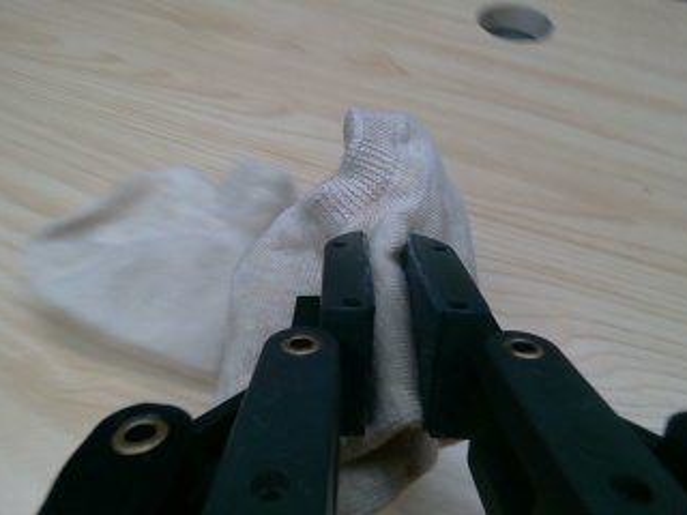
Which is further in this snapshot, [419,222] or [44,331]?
[44,331]

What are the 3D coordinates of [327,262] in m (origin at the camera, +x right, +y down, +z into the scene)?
(-0.003, 0.001, 0.092)

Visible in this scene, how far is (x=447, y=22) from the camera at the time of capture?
313 mm

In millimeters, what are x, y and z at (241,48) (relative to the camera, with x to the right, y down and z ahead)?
(-64, -131, 292)

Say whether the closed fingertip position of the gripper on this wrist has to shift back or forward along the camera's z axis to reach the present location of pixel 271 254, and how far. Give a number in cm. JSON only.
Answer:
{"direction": "forward", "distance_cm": 2.1}

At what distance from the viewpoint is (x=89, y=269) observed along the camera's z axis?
16.9 centimetres

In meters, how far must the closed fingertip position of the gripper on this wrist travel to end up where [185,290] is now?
0.092

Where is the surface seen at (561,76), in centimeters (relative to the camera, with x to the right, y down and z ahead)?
(13.1, -10.9, 27.7)

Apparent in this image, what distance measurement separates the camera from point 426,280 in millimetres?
85

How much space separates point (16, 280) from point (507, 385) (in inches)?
7.91

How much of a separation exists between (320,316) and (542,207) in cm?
17.1

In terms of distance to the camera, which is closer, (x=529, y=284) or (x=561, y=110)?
(x=529, y=284)

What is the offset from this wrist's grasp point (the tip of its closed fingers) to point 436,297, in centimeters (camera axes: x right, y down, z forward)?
(0.6, 0.0, -3.3)

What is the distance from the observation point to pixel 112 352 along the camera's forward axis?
0.170 m

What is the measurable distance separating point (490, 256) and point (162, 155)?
165mm

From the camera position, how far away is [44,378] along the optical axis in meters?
0.165

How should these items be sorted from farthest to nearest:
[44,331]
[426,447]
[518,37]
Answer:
[518,37] → [44,331] → [426,447]

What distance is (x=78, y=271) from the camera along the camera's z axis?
0.553ft

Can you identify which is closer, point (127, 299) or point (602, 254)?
point (127, 299)

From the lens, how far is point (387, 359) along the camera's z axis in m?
0.090

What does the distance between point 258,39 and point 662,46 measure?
261 millimetres

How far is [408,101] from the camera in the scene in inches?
10.25

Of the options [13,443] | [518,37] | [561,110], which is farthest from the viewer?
[518,37]

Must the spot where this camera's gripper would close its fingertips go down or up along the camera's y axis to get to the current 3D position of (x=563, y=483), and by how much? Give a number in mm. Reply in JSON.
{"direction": "down", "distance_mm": 16}

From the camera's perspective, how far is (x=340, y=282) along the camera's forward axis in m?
0.084

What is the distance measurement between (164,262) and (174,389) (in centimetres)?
4.6

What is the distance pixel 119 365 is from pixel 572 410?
15.7 cm
